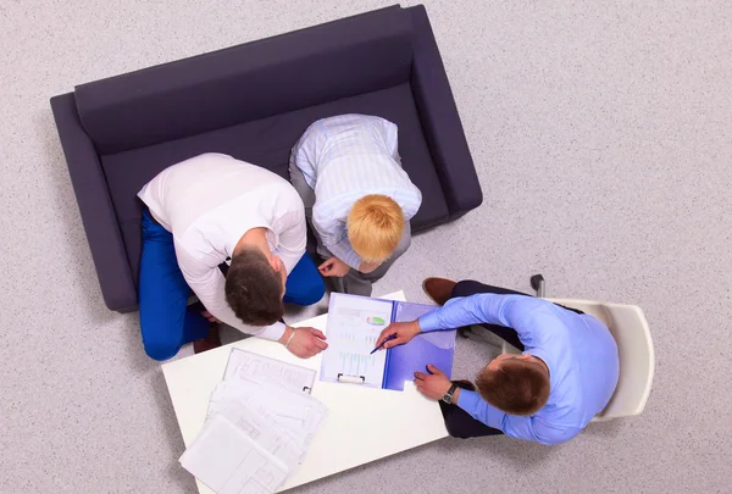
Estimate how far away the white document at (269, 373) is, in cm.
217.2
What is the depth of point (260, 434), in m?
2.115
